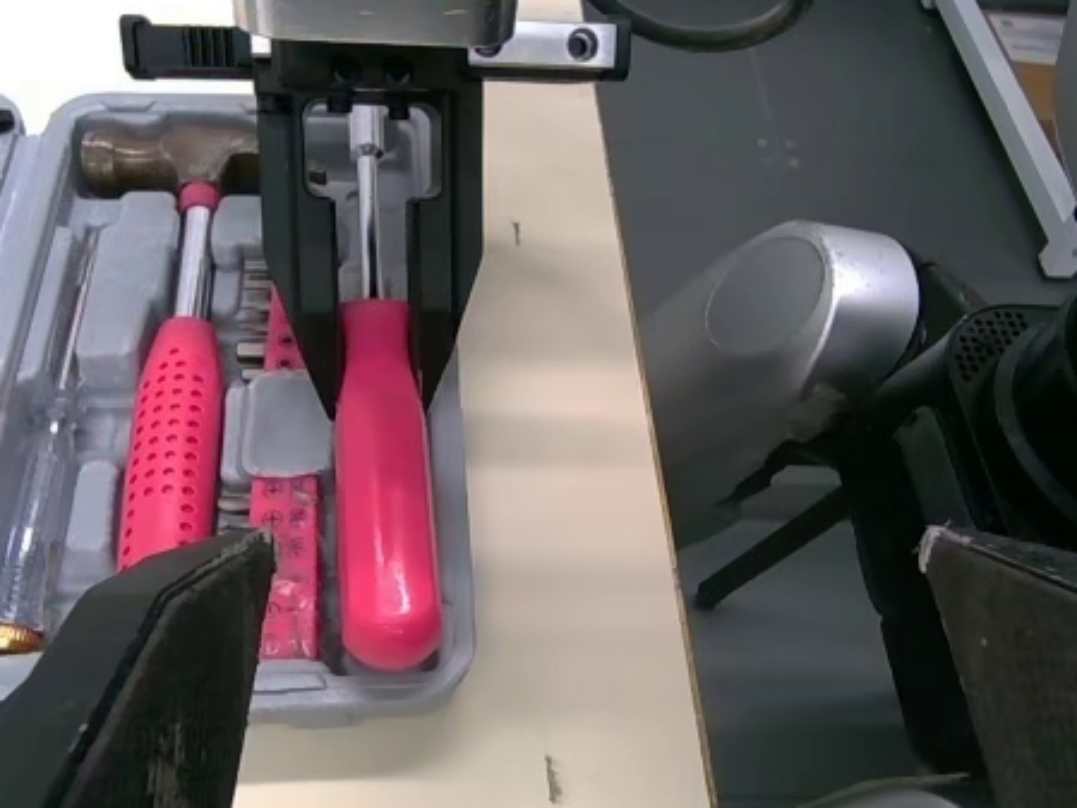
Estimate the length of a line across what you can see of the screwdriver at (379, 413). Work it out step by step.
Physical size ≈ 12.3 cm
Opposite edges: (360, 106), (395, 671)
Apparent size = √((395 - 360)² + (671 - 106)²) = 566 px
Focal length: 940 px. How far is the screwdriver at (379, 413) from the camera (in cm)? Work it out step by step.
Depth = focal length × physical size / apparent size = 940 × 12.3 / 566 = 20.4 cm
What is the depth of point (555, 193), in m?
0.315
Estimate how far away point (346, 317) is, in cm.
22.7
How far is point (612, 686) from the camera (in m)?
0.225
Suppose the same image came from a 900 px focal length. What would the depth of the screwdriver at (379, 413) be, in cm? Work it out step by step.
Depth = focal length × physical size / apparent size = 900 × 12.3 / 566 = 19.6 cm
